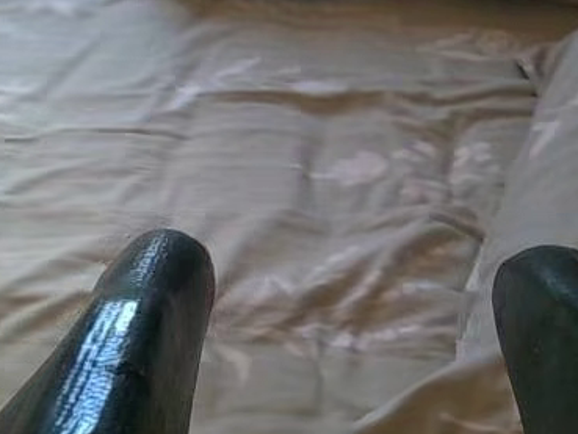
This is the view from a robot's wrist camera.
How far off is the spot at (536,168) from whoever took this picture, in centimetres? 51.5 centimetres
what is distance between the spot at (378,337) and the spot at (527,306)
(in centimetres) 39.0 centimetres
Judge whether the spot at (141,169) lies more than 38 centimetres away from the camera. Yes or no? yes
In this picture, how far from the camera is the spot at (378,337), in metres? 0.472 metres
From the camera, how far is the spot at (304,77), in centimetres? 76.9 centimetres
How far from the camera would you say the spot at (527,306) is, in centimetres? 9.2 centimetres
